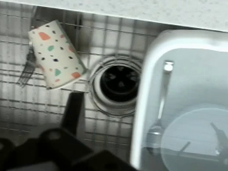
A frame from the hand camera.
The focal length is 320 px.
The estimated depth of the point at <21, 2> from the camera is 37.0 cm.
Looking at the cup seen at <58, 54> and the point at <213, 4>, the one further back is the cup seen at <58, 54>.
Taking depth into account, the fork seen at <28, 68> and the cup seen at <58, 54> are 12.2 cm apart.
The camera depth at the fork seen at <28, 68> is 64.3 cm.
In camera coordinates, the point at <156, 56> has a depth of 43.0 cm.
The range from the camera to the point at <67, 159> is 10.2 cm.
Measured in 3D, the distance from the point at <200, 141> to the point at <180, 45> is 26.4 cm.
Measured from the camera, the farther of the point at <180, 45> and the point at <99, 32> is the point at <99, 32>.
